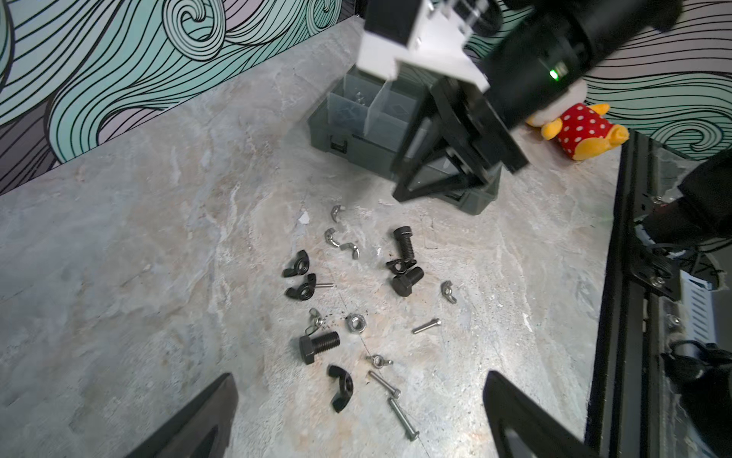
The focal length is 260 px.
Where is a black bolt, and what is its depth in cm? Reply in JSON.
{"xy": [324, 342], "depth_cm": 27.1}
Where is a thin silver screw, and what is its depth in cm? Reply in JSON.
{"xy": [413, 434], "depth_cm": 24.7}
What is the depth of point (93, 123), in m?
0.382
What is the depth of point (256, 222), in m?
0.348
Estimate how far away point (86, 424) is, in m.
0.227
